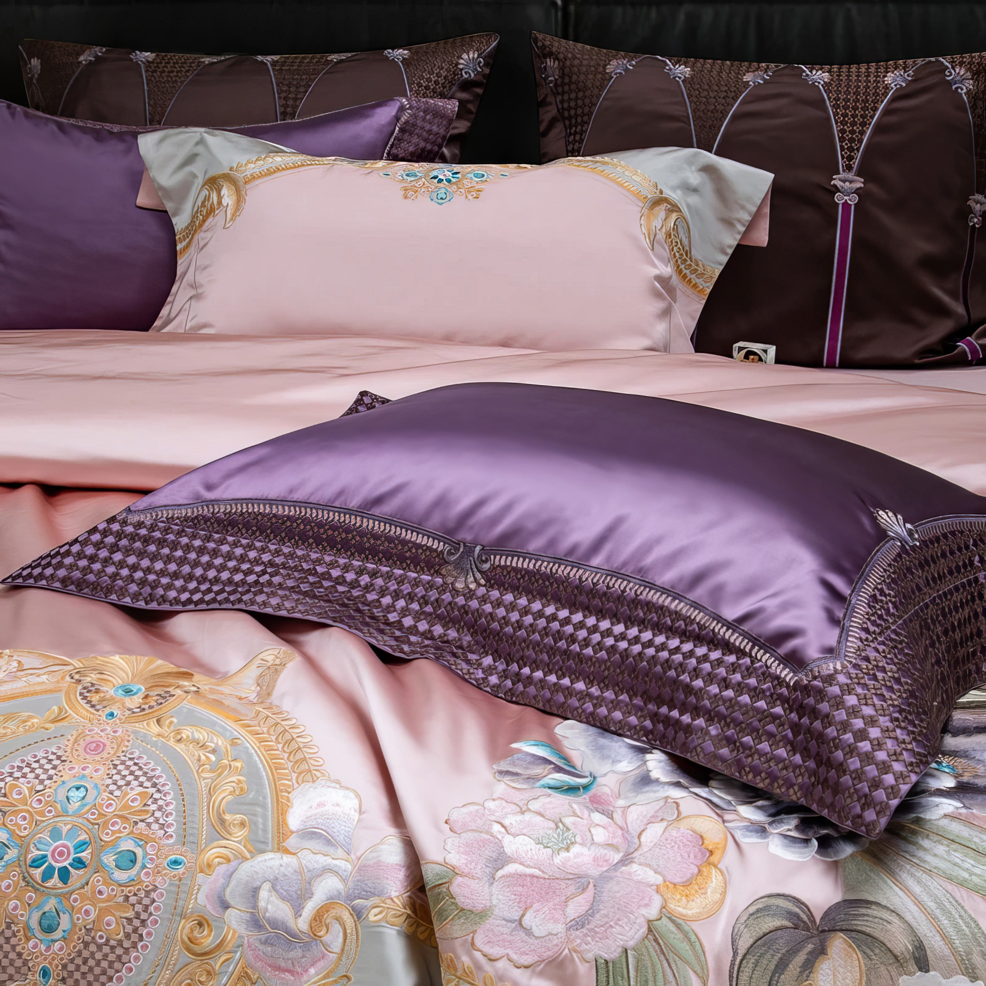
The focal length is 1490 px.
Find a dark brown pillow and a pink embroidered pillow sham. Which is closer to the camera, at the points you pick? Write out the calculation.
Dark brown pillow: at (250, 85), depth ≈ 218.5 cm
Pink embroidered pillow sham: at (446, 242), depth ≈ 178.2 cm
Depths: 178.2 < 218.5
Closer: pink embroidered pillow sham
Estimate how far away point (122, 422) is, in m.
1.442
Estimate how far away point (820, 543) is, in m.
1.105
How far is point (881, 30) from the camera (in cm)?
214.4
